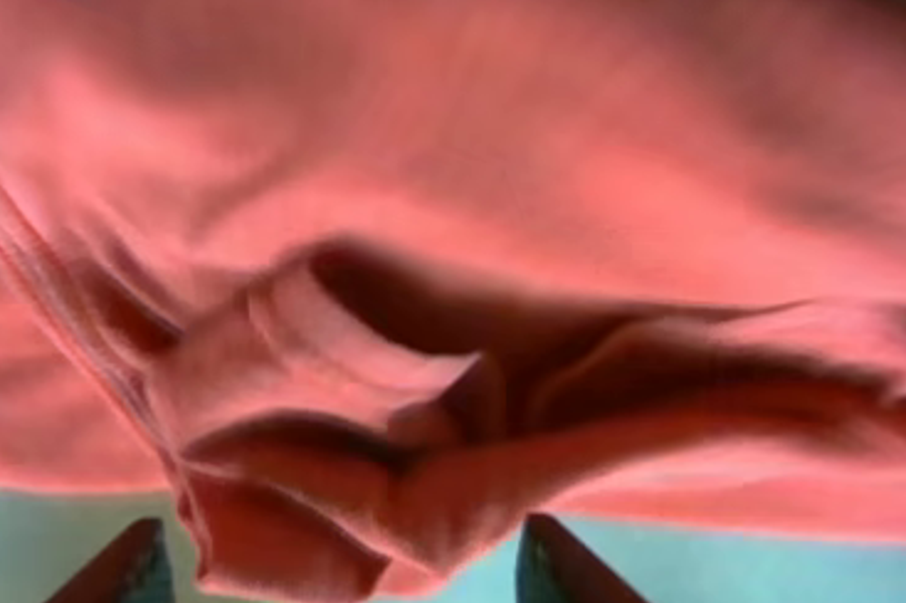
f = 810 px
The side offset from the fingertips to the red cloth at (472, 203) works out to 2.0 cm right.
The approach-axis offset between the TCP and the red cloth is 5.0 cm.
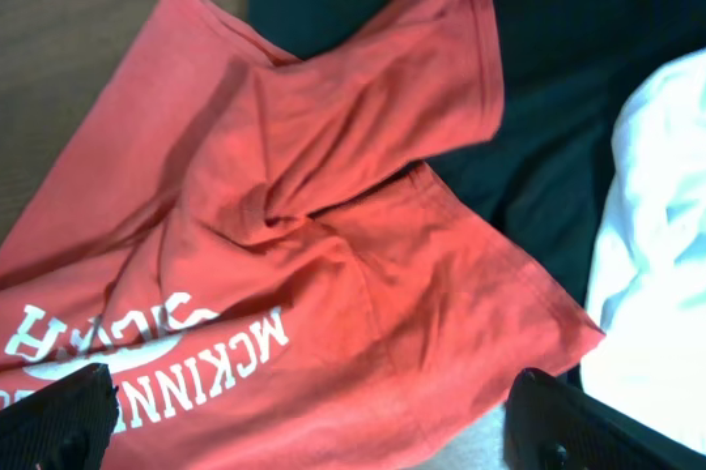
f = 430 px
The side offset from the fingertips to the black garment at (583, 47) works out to 19.0 cm right.
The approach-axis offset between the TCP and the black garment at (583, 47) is 25.2 cm.
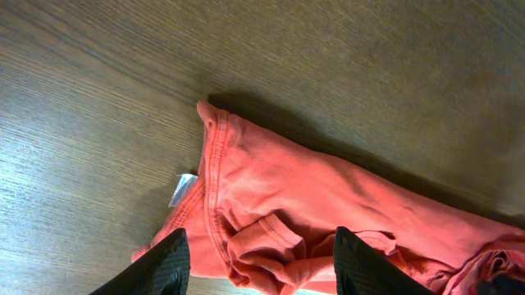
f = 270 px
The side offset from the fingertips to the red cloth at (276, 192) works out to 1.1 cm right.
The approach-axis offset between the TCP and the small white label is 11.6 cm.
